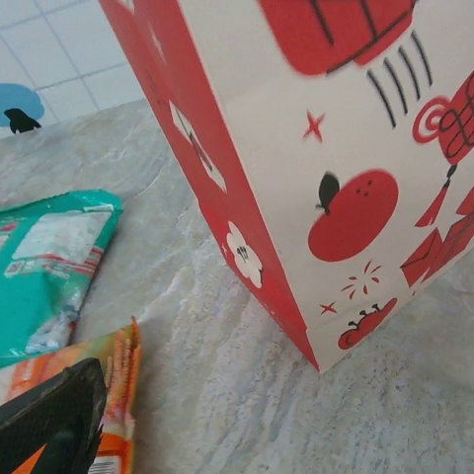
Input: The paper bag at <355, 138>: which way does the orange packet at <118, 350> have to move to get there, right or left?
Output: right
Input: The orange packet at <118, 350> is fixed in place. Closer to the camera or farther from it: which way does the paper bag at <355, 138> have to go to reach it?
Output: farther
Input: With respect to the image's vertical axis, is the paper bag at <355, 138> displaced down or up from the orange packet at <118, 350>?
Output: up
